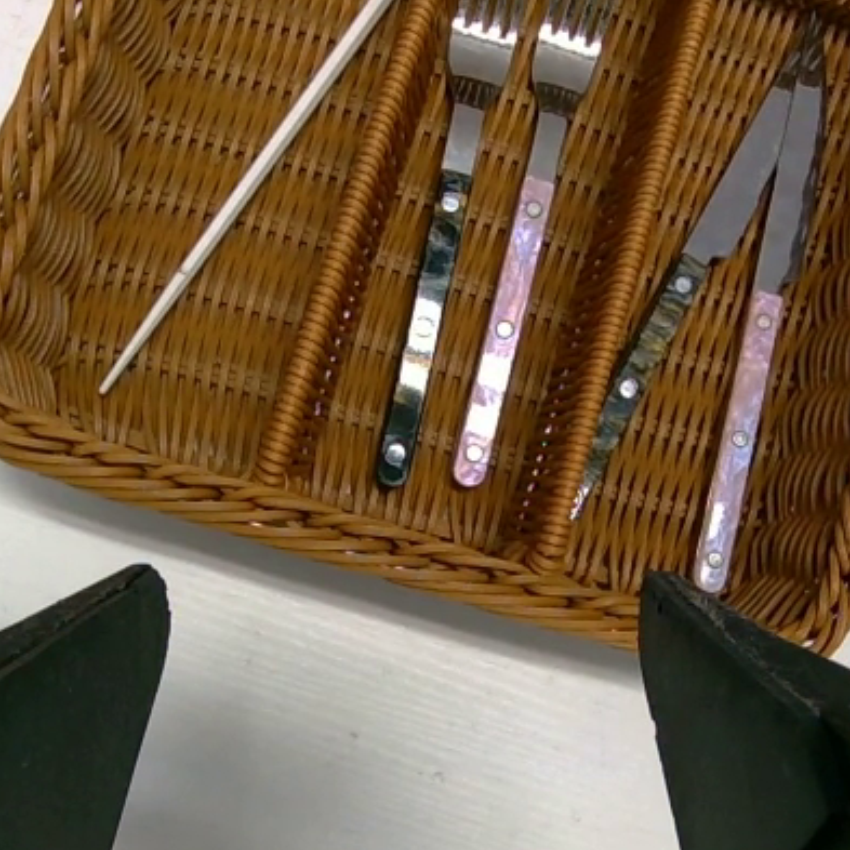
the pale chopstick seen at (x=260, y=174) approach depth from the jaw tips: 19.8 cm
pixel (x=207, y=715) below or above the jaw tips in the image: below
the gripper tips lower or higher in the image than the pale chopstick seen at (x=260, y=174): lower
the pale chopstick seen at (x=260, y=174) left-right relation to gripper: left
